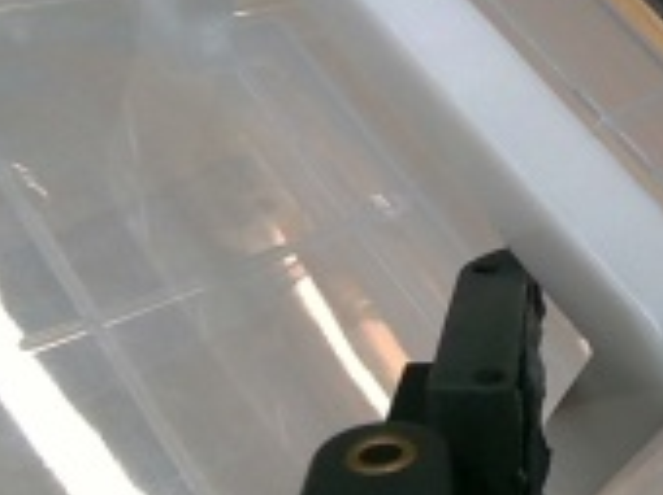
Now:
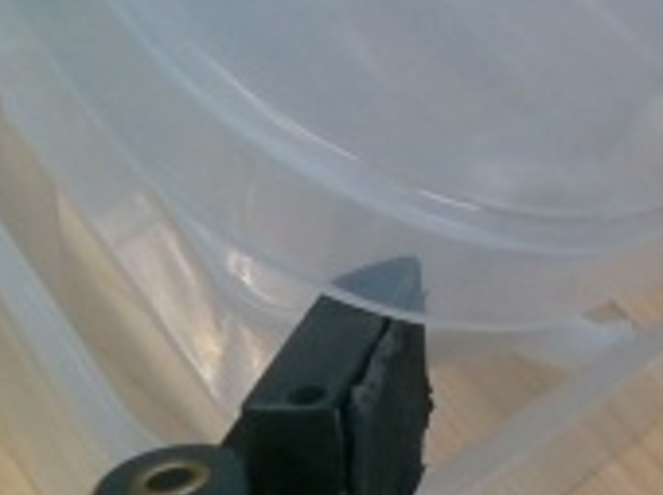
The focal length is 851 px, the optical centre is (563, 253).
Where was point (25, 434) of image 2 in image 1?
out of view
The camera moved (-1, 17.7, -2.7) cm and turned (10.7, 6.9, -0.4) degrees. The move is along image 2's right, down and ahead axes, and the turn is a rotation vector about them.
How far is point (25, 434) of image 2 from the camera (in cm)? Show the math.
Match in image 1: out of view, so can't triangulate
Estimated depth ≈ 19.7 cm
